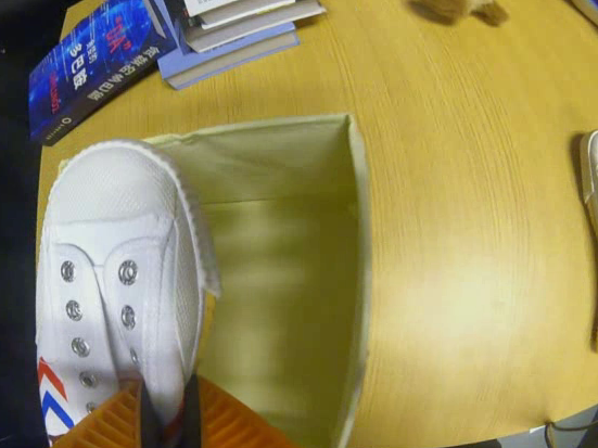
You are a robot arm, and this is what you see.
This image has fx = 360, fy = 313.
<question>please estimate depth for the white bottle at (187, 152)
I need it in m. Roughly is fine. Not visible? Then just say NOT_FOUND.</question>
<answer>NOT_FOUND</answer>
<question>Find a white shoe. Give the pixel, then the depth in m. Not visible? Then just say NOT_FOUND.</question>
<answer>(115, 271), 0.12 m</answer>
